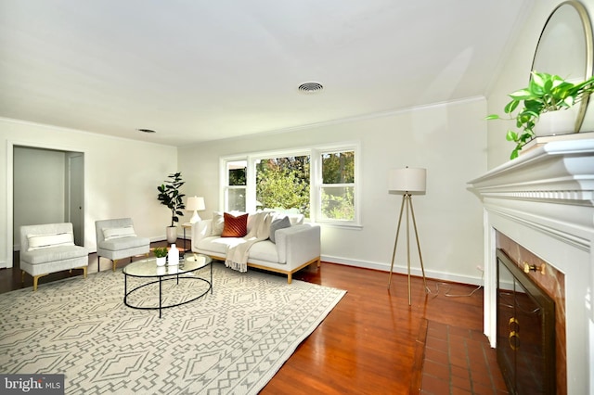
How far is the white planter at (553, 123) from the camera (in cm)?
89.8
